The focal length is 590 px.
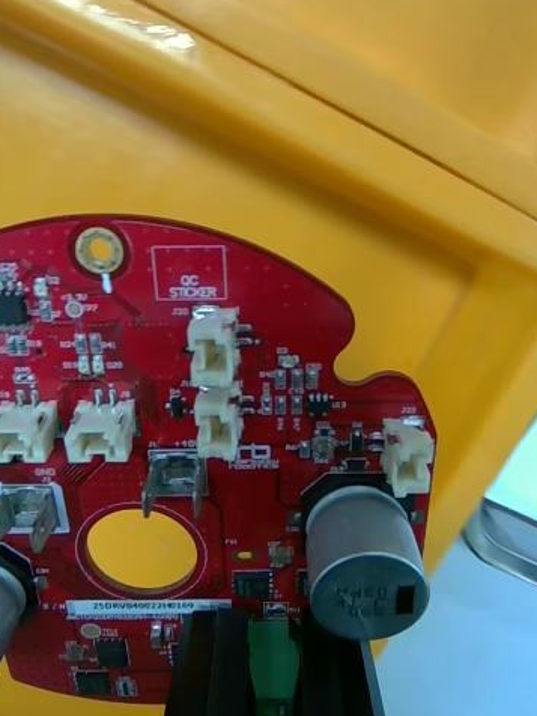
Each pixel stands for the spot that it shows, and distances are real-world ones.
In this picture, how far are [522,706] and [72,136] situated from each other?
1.321 ft

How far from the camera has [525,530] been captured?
308 millimetres

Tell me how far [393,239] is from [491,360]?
0.225 feet

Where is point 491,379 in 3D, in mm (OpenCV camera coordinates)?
(85, 8, 226)

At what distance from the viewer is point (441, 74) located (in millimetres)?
240

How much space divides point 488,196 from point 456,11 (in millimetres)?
95

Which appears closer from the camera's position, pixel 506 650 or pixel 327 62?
pixel 327 62

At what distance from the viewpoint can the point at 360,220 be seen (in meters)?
0.26

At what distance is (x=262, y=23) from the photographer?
0.17 metres

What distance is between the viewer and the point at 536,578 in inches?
11.38

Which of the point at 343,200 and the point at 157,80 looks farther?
the point at 343,200

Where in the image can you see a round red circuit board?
(158, 455)

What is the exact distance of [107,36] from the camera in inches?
6.75

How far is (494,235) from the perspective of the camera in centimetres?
19.8

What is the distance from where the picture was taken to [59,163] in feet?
0.78

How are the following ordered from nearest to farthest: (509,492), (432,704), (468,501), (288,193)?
(468,501) → (288,193) → (509,492) → (432,704)

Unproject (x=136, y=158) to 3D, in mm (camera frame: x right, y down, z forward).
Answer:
(-54, -81, 240)

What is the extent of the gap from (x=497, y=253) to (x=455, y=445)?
3.01 inches
